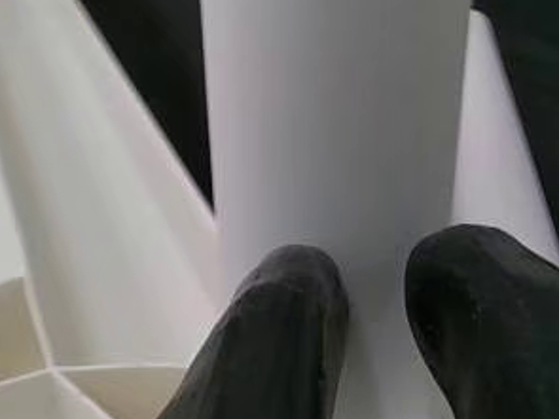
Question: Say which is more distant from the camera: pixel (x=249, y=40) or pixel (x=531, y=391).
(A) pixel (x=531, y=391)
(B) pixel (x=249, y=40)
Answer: (B) pixel (x=249, y=40)

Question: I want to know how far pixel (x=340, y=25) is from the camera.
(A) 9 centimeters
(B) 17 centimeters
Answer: (A) 9 centimeters

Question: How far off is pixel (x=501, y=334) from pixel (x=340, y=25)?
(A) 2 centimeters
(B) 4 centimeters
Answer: (B) 4 centimeters

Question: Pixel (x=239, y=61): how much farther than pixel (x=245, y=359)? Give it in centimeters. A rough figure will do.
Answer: 3 centimeters.

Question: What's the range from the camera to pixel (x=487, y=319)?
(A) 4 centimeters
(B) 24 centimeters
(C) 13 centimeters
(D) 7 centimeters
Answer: (D) 7 centimeters

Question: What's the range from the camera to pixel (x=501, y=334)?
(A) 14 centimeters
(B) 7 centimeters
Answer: (B) 7 centimeters

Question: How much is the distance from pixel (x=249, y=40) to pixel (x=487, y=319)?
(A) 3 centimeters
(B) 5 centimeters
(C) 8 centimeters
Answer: (B) 5 centimeters

